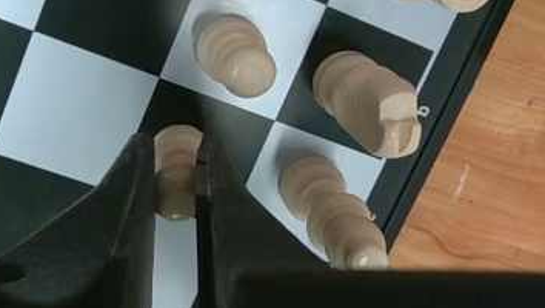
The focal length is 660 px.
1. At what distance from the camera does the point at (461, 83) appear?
17.6 centimeters, roughly.
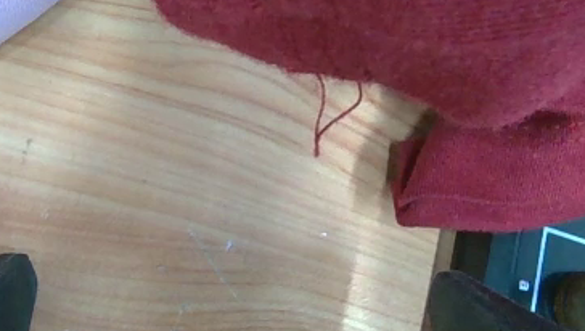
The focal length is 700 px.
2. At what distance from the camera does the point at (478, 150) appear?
16.6 centimeters, roughly.
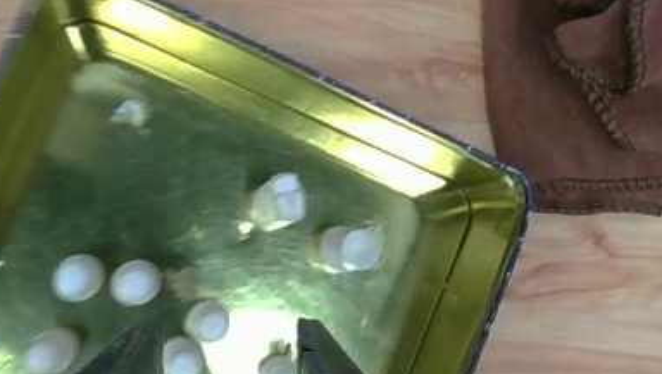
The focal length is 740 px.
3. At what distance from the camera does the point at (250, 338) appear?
27.1 centimeters, roughly.
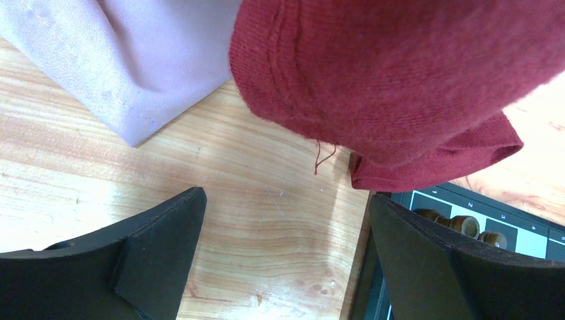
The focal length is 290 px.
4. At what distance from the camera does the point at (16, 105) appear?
13.0 centimeters, roughly.
